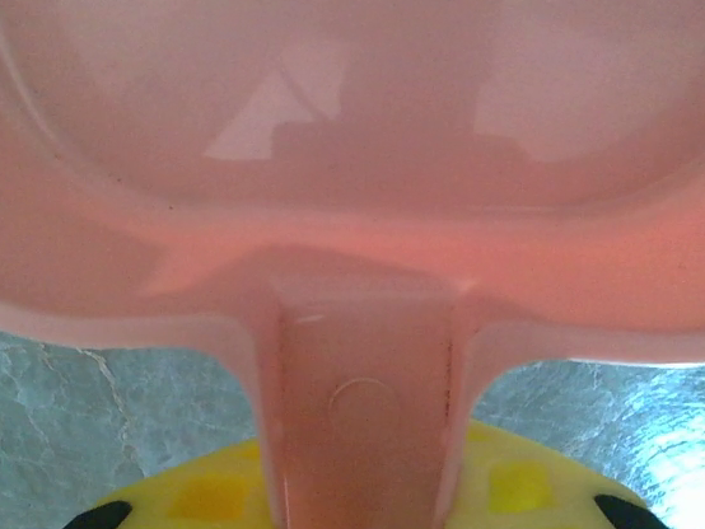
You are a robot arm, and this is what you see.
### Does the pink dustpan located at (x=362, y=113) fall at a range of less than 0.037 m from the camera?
no

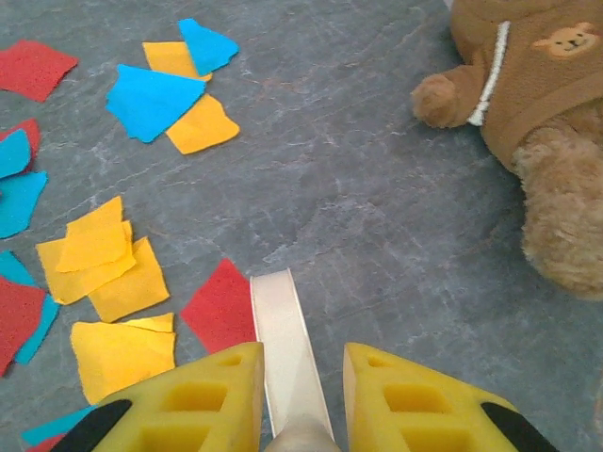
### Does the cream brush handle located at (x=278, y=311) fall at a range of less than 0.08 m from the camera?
no

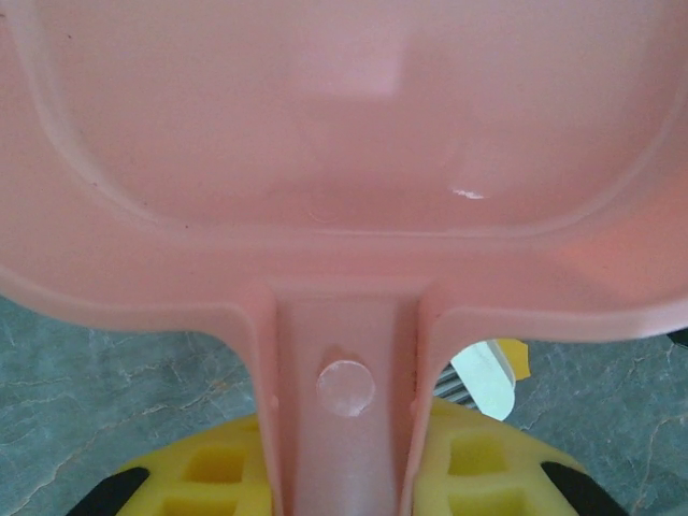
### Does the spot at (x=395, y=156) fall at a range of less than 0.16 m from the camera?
yes

